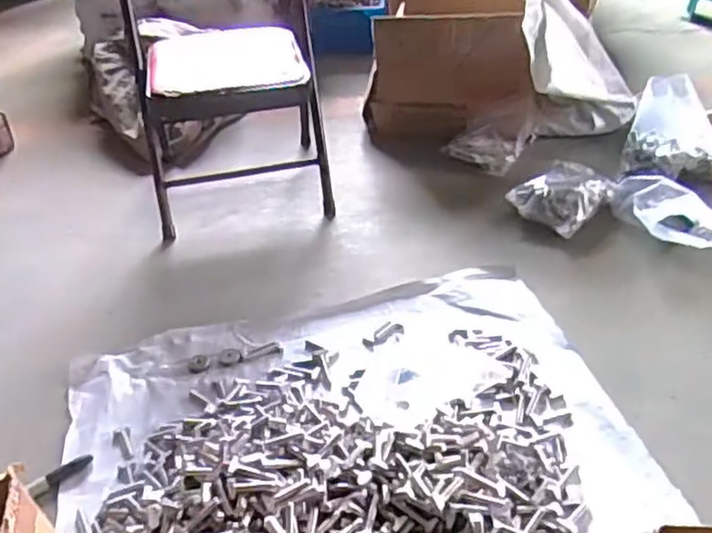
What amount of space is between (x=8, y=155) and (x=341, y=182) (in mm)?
799

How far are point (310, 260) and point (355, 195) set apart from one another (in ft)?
0.66

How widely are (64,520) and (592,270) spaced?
0.87 meters

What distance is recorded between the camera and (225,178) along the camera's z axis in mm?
1425

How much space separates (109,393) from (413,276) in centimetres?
50.5

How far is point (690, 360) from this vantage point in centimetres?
100.8

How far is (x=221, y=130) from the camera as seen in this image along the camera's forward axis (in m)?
1.58

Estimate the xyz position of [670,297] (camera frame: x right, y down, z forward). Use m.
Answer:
(0.508, 0.051, 1.091)

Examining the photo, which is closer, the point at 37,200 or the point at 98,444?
the point at 98,444

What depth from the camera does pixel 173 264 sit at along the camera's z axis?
121.7cm

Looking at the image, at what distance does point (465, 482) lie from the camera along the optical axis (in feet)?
2.47

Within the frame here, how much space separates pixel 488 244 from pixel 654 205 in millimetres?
285

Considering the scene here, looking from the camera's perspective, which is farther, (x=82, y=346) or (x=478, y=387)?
(x=82, y=346)

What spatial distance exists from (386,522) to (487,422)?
0.706 feet

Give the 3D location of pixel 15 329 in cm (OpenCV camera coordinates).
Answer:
(-54.9, 10.1, 109.2)

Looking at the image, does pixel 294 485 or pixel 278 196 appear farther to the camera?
pixel 278 196

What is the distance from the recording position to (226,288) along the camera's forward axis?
115.8 centimetres

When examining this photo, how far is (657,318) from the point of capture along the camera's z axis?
1.07m

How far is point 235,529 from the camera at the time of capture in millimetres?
695

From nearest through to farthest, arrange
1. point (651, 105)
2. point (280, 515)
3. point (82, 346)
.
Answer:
1. point (280, 515)
2. point (82, 346)
3. point (651, 105)

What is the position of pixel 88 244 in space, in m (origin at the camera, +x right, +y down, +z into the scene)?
(-0.517, -0.043, 1.304)

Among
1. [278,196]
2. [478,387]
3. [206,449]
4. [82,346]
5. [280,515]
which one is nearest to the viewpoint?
[280,515]

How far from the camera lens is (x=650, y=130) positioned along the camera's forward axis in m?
1.24
